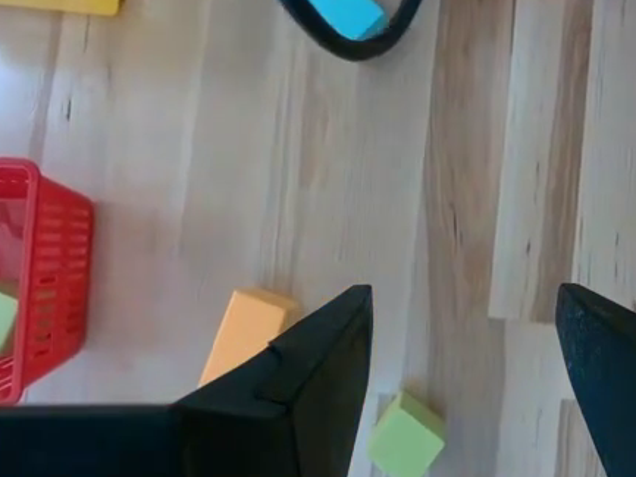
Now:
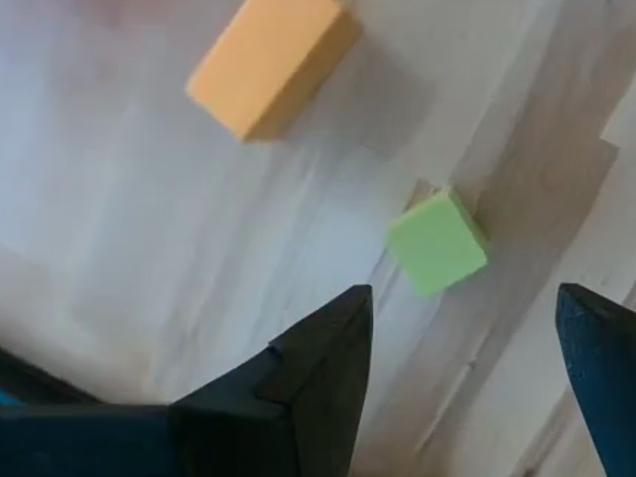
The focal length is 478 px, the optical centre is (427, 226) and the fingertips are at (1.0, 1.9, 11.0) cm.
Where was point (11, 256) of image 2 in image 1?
out of view
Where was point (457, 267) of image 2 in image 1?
[424, 458]
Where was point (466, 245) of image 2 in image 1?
[425, 438]
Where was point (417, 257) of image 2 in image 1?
[395, 460]
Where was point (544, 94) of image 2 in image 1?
[440, 303]
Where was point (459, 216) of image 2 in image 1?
[412, 418]
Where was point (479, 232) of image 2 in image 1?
[434, 419]
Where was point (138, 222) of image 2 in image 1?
out of view
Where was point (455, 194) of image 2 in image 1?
[407, 396]
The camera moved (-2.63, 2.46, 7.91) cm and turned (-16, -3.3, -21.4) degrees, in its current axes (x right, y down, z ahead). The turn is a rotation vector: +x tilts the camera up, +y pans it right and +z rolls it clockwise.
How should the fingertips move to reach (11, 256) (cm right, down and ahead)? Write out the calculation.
Match in image 1: out of view, so can't triangulate
Estimated depth: about 22.6 cm
Right of the camera: about -20.0 cm
Down from the camera: about 1.4 cm
Offset = (right, down, depth) - fingertips = (-20.0, 1.4, 22.6) - (1.0, 1.9, 11.0) = (-21.0, -0.5, 11.6) cm
Between the fingers? no
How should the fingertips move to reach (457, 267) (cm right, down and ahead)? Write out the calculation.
Match in image 1: (424, 458)
Lens distortion: small
With the camera's turn undone = (424, 458) rotated by (16, 3.3, 21.4) degrees = (396, 301)
Shift in x = 396 - 457 = -61 px
Pixels from centre = 396 - 427 = -31 px
Depth = (focal length * move right - pixels from centre * move ahead) / shift = (478 * (-2.63) - (-31) * 7.91) / (-61) = (-1257.14 - (-245.21)) / (-61) = -1011.93 / (-61) = 16.6 cm
Right of the camera = (x - centre x) * depth / focal length = (457 - 427) * 16.6 / 478 = 1.0 cm
Down from the camera = (y - centre y) * depth / focal length = (267 - 226) * 16.6 / 478 = 1.4 cm
Offset = (right, down, depth) - fingertips = (1.0, 1.4, 16.6) - (1.0, 1.9, 11.0) = (0.0, -0.5, 5.6) cm
Between the fingers? no
